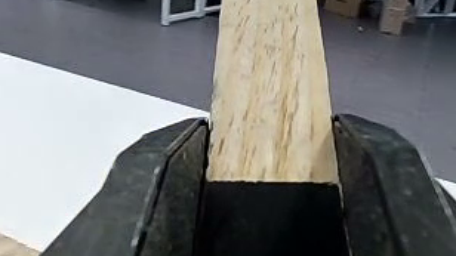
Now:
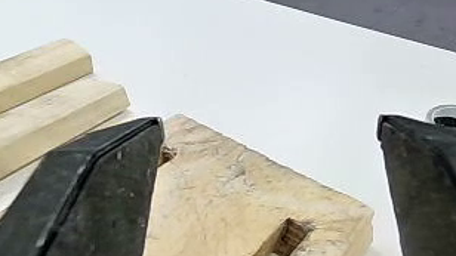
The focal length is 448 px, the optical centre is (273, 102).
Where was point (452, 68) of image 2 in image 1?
hidden
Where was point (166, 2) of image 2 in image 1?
[0, 89]
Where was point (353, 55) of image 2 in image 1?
hidden
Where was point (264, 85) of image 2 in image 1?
[95, 179]
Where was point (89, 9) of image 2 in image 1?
out of view
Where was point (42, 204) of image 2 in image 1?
on the gripper
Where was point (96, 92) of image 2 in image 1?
out of view
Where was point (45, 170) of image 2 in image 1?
on the gripper
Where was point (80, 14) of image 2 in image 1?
out of view
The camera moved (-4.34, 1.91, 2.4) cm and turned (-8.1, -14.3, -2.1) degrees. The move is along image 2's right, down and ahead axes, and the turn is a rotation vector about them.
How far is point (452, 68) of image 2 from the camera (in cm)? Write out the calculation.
Match in image 1: hidden, so can't triangulate
Depth ≈ 41.9 cm
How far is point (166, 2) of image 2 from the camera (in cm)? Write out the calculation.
Match in image 1: (0, 89)
Lens distortion: small
Corrected for the turn = (0, 89) rotated by (8.1, 14.3, 2.1) degrees = (135, 22)
Shift in x = 135 - 166 = -31 px
Pixels from centre = 135 - 273 = -138 px
Depth = (focal length × move right - pixels from centre × move ahead) / shift = (448 × (-4.34) - (-138) × 2.4) / (-31) = (-1944.32 - (-331.2)) / (-31) = -1613.12 / (-31) = 52.0 cm
